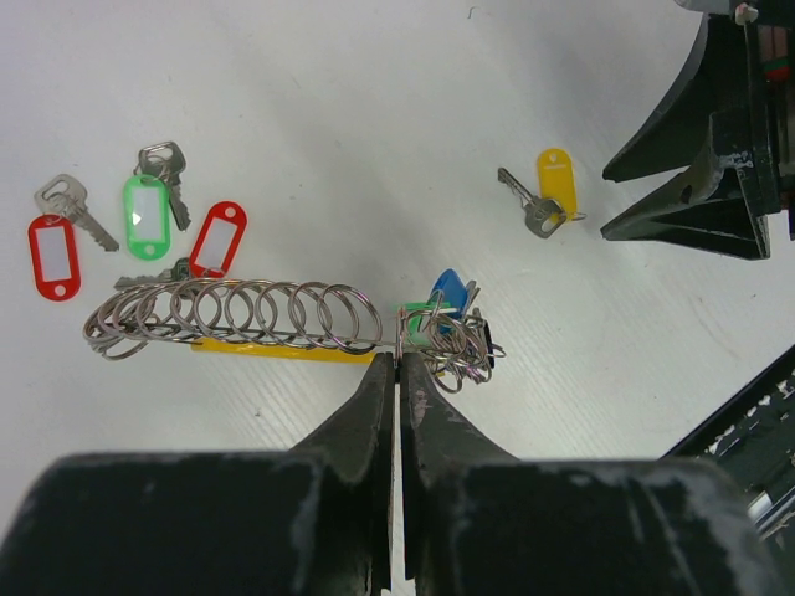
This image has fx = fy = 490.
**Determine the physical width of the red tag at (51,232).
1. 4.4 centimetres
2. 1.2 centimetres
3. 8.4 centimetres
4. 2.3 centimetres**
4.

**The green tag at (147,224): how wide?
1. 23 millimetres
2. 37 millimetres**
1.

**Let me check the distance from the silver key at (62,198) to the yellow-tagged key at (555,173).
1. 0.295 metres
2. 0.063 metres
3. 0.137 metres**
1.

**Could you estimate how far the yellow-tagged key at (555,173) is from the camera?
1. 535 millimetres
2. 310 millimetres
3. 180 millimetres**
2.

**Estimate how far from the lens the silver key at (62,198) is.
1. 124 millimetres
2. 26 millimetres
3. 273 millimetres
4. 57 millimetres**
3.

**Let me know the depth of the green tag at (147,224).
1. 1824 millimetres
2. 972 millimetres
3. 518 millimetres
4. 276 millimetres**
4.

